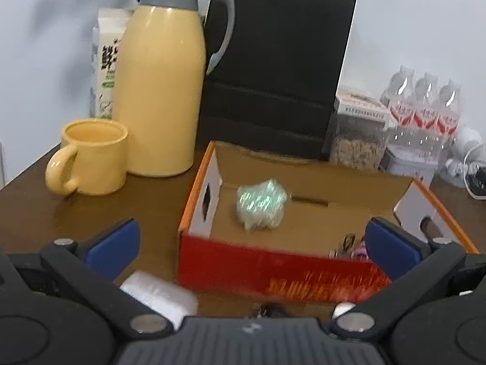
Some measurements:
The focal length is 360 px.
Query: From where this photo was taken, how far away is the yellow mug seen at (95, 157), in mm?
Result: Looks like 424 millimeters.
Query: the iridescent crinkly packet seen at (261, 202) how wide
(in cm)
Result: Somewhere near 6.1 centimeters.
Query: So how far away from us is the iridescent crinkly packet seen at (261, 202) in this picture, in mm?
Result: Maybe 422 millimeters.
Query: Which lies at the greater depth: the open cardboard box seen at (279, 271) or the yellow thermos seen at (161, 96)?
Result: The yellow thermos lies farther out.
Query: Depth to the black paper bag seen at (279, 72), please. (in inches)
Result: It's roughly 24.5 inches from the lens.
